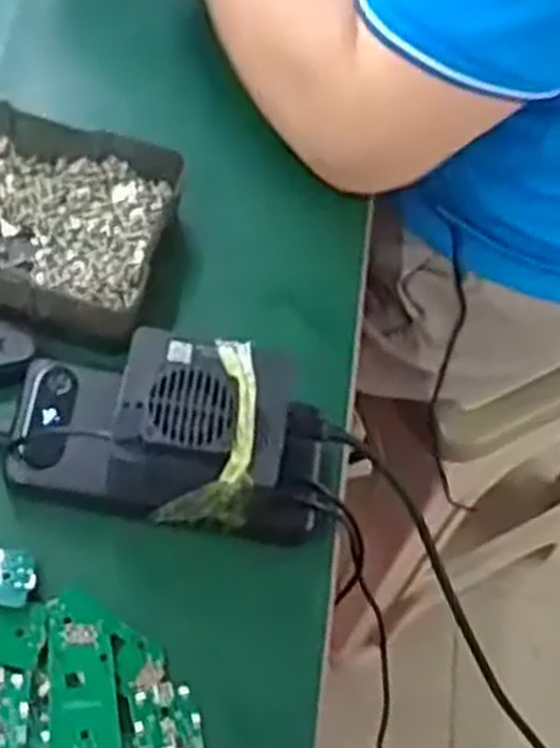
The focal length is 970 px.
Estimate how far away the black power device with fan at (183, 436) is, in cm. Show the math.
Opposite edges: (19, 399), (323, 455)
True span ≈ 14.9 cm
Span in the image = sqrt((323 - 19)^2 + (455 - 399)^2) = 309 px
Distance from the camera = focal length * true span / span in the image = 970 * 14.9 / 309 = 46.8 cm
